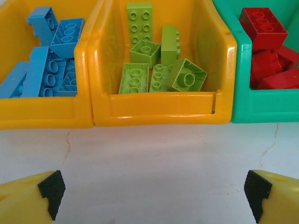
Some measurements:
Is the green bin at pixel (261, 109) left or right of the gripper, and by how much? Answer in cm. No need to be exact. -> 9 centimeters to the right
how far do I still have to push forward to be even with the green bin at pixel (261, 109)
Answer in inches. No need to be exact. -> 3 inches
